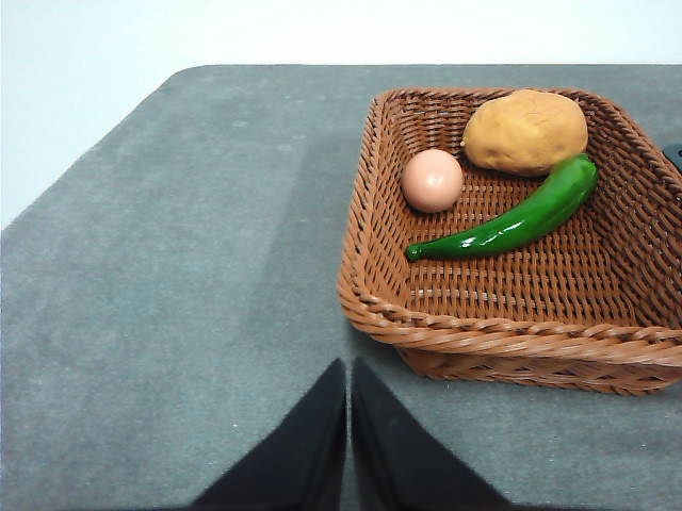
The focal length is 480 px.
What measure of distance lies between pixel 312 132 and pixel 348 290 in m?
0.315

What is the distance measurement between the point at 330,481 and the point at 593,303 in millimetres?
238

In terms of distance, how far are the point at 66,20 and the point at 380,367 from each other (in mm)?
678

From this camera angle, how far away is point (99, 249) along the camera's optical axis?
13.47 inches

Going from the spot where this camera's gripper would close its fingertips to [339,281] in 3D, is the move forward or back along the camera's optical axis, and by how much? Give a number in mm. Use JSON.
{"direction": "forward", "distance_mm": 104}

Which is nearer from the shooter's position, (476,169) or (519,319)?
(519,319)

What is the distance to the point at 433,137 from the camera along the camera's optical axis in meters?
0.425

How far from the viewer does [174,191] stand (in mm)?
406

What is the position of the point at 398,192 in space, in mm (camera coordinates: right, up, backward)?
(34, 45, -339)

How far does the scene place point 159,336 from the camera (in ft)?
0.905

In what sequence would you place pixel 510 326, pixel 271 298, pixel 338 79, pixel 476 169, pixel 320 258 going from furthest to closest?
pixel 338 79
pixel 476 169
pixel 320 258
pixel 271 298
pixel 510 326

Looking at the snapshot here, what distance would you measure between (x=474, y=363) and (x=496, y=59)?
57.5cm

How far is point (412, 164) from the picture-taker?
13.27 inches

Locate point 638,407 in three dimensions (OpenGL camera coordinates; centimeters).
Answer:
(14.1, -7.4, -23.7)

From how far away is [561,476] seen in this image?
0.689ft

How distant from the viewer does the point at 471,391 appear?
0.245 meters

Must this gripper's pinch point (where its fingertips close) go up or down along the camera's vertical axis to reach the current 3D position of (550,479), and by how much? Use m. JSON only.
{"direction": "down", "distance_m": 0.067}

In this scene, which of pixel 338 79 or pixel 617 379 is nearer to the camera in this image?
pixel 617 379

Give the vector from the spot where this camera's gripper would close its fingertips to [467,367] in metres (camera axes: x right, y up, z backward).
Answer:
(0.055, -0.024, -0.109)

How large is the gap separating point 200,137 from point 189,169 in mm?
70

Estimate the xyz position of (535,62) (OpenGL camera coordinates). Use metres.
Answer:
(0.260, 0.271, -0.679)

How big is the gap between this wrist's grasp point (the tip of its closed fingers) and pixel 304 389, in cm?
13.2

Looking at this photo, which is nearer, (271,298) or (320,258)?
(271,298)

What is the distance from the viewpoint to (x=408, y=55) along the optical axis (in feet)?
2.222

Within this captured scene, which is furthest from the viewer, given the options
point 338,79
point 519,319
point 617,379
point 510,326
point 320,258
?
point 338,79

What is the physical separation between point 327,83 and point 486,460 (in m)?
0.525

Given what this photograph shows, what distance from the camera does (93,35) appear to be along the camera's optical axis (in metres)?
0.665
